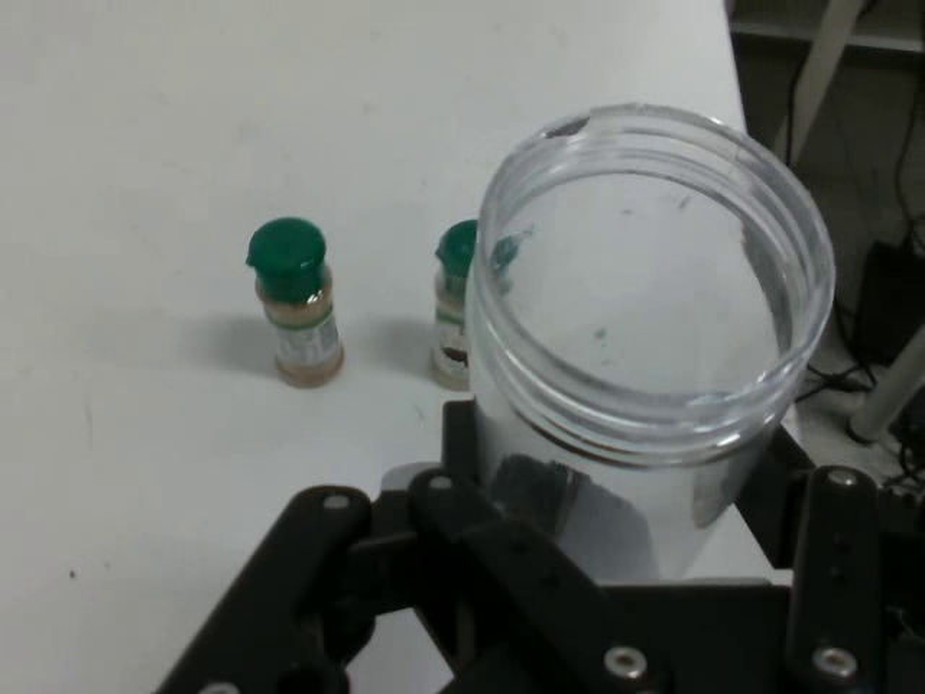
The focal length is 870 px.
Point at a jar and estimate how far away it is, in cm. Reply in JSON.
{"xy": [286, 249], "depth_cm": 41.2}
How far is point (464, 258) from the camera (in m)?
0.41
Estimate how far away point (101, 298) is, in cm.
51.7
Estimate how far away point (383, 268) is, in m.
0.54
